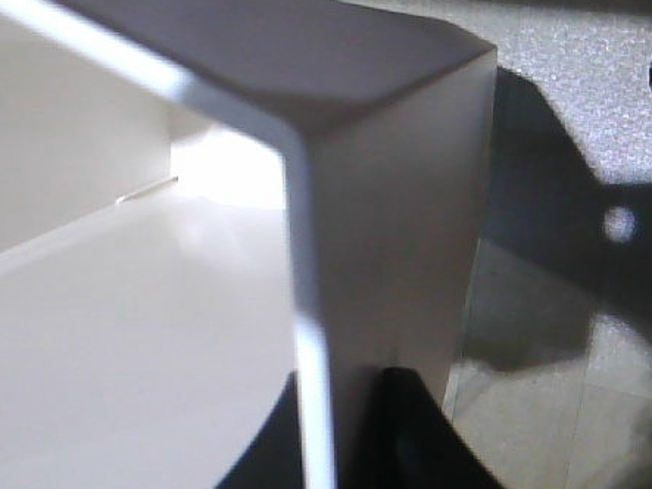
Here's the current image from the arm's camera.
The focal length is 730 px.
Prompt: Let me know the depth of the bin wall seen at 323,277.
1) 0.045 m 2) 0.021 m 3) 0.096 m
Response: 3

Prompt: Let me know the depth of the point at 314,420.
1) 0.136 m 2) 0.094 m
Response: 2

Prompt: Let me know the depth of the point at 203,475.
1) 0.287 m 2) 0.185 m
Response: 1

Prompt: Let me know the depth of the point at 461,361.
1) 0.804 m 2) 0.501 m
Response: 1

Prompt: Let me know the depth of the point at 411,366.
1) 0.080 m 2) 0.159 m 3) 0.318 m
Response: 2

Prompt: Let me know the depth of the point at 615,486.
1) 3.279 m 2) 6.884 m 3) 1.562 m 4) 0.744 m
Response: 4

